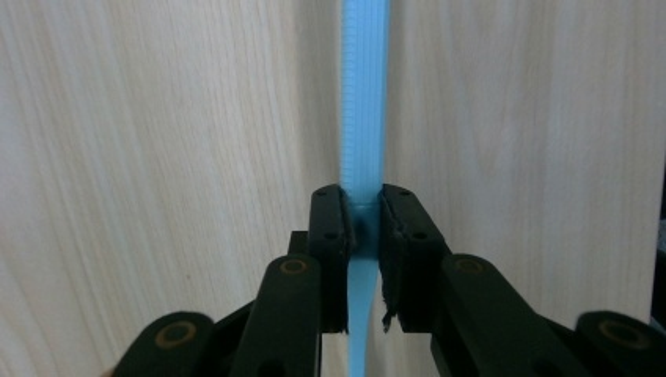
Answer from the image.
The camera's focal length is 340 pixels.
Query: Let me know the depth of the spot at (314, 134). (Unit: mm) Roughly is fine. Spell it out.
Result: One hundred twenty-two millimetres.
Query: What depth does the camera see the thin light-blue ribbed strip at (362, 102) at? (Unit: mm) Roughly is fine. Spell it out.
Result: Eighty-four millimetres.
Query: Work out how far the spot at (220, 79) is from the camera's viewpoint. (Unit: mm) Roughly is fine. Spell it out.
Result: One hundred seventeen millimetres.
